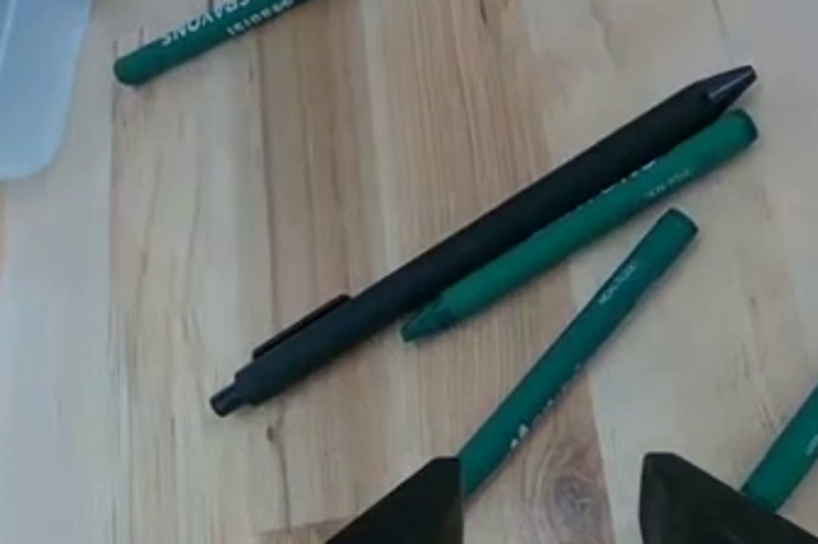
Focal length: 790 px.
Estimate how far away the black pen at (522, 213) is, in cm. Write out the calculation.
Actual size: about 14.5 cm
Edge pixels: (213, 403), (754, 71)
Size in pixels = sqrt((754 - 213)^2 + (403 - 71)^2) = 635 px
Distance = focal length * actual size / size in pixels = 790 * 14.5 / 635 = 18.0 cm
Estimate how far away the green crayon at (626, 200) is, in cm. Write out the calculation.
Actual size: about 8.7 cm
Edge pixels: (407, 338), (750, 123)
Size in pixels = sqrt((750 - 407)^2 + (338 - 123)^2) = 405 px
Distance = focal length * actual size / size in pixels = 790 * 8.7 / 405 = 17.0 cm
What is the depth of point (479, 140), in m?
0.192
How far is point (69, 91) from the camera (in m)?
0.246
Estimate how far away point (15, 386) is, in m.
0.227
